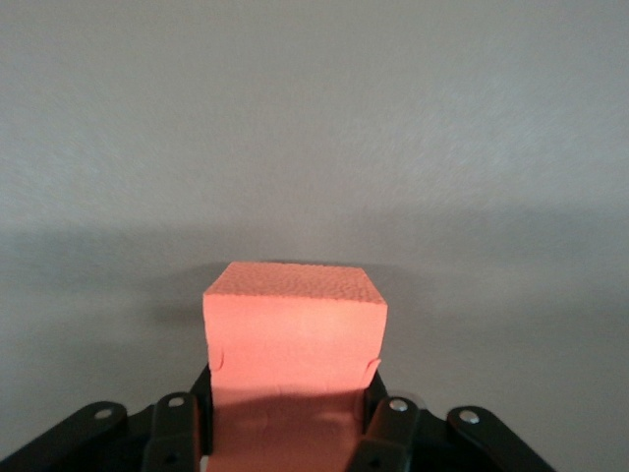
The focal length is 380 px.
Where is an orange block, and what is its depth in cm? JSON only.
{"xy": [296, 329], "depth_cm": 11.6}
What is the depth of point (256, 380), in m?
0.118
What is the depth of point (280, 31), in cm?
18.5
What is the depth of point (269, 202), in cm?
19.3
